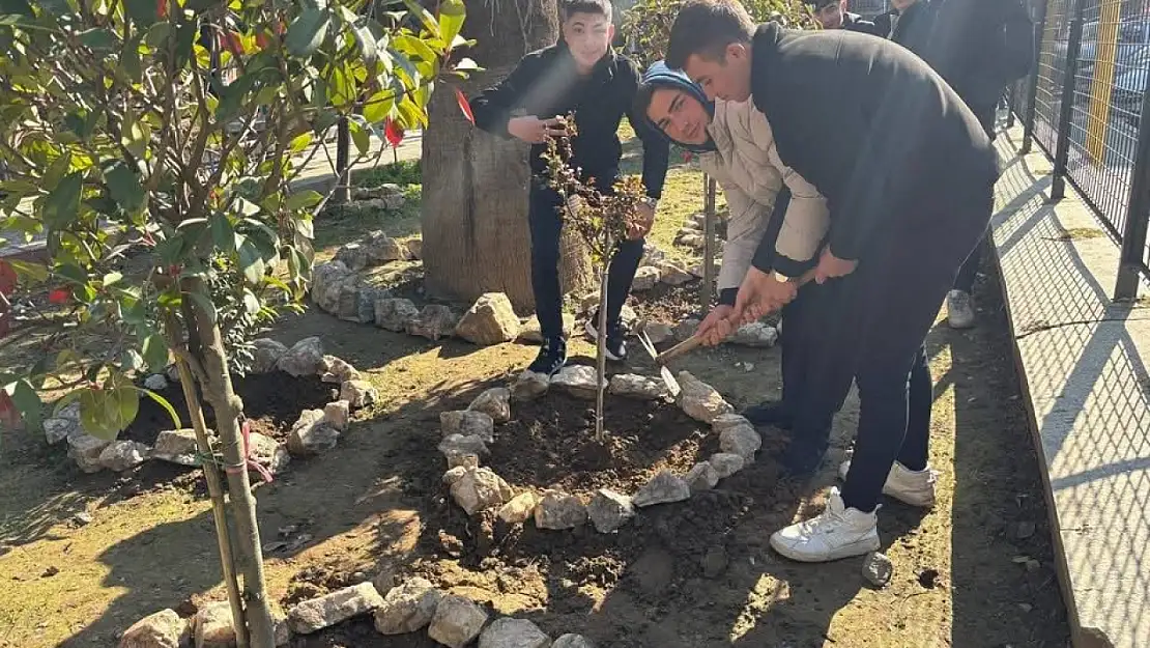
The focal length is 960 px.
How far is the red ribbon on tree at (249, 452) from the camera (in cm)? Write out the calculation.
Endpoints: (240, 418), (268, 482)
Actual size ≈ 18.1 cm
Apparent size = √((268 − 240)² + (482 − 418)²) = 70 px
Distance from the camera = focal length × actual size ÷ apparent size = 960 × 18.1 ÷ 70 = 248.2 cm
